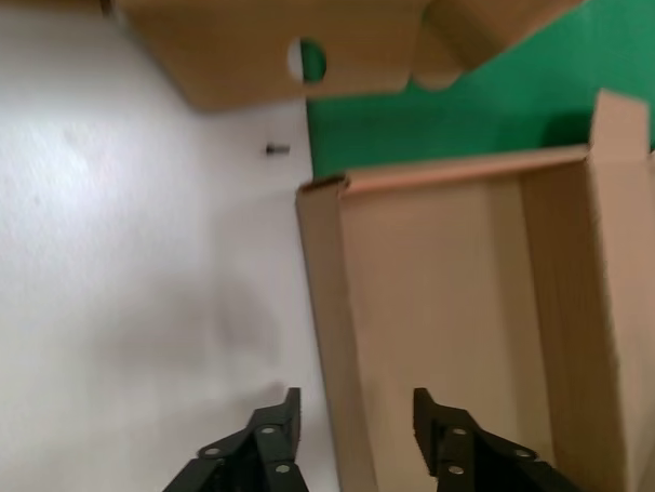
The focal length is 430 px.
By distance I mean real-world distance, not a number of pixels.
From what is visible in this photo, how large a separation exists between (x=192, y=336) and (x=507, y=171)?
21.0cm

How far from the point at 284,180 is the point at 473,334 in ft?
0.54

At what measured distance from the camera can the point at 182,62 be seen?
0.20 m

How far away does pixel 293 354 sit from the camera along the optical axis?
23.7cm

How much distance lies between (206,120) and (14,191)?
90 mm

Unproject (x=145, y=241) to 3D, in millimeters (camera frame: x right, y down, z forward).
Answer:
(-86, -2, 200)

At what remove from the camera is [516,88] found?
11.94 inches

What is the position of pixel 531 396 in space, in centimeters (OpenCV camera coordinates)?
(15.2, 11.2, 31.3)

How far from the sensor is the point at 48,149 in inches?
7.12

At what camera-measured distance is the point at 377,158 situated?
258 mm

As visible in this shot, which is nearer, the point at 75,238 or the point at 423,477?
the point at 75,238

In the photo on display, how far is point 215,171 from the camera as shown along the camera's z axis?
0.22 metres

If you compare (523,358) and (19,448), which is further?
(523,358)

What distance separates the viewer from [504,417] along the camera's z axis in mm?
301

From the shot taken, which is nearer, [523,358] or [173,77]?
[173,77]

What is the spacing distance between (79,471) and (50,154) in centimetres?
14.0

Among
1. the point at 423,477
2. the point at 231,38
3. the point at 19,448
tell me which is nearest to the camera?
the point at 19,448

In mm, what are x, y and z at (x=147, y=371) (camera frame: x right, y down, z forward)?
(-85, 59, 199)

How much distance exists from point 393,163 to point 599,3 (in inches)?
9.87

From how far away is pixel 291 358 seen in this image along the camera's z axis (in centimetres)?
23.6

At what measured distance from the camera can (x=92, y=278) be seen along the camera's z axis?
0.19 meters

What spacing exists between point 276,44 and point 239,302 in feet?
0.45

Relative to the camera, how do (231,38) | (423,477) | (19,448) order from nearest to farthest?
(19,448)
(231,38)
(423,477)
